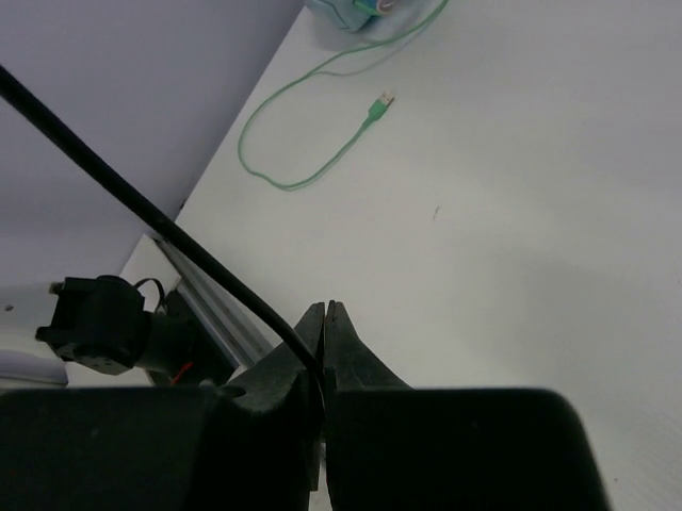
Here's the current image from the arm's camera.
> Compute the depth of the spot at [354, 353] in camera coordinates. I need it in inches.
It's 3.8 inches away.
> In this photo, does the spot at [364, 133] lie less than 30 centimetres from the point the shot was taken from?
No
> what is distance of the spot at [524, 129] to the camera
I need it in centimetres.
About 32.3 centimetres from the camera.
